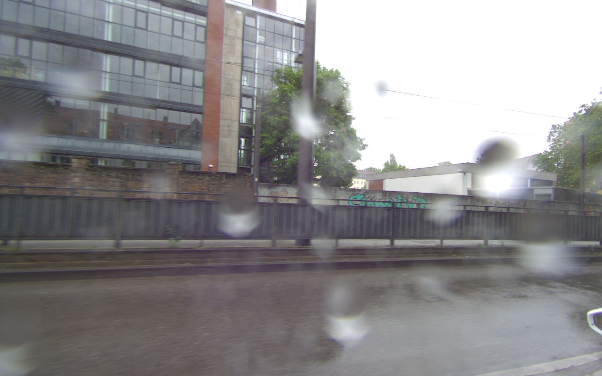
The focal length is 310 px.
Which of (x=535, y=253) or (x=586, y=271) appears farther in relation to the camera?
(x=586, y=271)

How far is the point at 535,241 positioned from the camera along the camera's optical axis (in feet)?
27.7

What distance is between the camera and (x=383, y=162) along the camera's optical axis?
59867mm

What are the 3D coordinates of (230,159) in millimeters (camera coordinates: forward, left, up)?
(26574, 6250, 2568)

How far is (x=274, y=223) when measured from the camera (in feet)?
21.0

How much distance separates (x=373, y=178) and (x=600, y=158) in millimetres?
25469

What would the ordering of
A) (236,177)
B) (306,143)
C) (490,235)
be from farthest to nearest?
(236,177) → (490,235) → (306,143)

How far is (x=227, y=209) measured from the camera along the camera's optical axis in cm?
613

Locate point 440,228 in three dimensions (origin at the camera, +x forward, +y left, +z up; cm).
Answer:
(773, -343, -93)

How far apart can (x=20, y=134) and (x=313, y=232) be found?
67.8ft

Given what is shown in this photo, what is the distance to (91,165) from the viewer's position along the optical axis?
13434mm

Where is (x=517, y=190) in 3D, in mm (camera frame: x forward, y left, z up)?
(23257, -16143, 16)

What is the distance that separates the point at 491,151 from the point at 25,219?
75.6 metres

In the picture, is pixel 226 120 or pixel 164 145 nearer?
pixel 164 145

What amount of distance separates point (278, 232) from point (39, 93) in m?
20.4

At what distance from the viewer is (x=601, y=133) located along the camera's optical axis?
3799 centimetres

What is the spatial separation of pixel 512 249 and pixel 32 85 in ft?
82.0

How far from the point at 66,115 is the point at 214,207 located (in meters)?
28.3

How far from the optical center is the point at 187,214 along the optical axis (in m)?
5.89

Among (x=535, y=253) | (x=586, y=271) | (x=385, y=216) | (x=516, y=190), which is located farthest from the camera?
(x=516, y=190)

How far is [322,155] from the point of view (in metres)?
21.6

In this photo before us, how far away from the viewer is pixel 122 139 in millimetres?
20313

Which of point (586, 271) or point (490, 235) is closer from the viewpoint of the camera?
point (490, 235)
